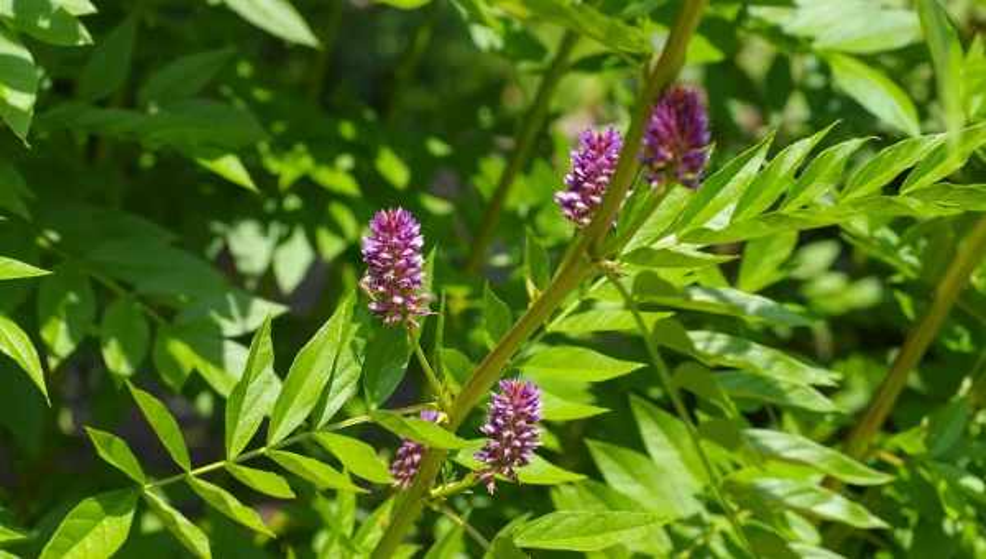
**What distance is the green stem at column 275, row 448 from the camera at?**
Around 77.2cm

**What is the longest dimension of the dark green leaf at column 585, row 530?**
Around 5.6cm

